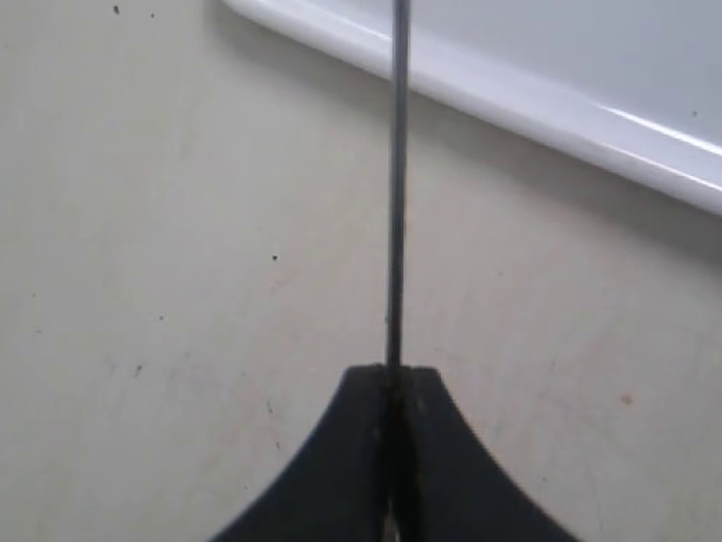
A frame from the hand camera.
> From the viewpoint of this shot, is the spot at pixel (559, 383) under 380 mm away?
Yes.
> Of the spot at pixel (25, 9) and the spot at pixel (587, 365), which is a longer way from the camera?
The spot at pixel (25, 9).
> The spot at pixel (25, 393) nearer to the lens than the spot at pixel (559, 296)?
No.
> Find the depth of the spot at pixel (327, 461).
86 mm.
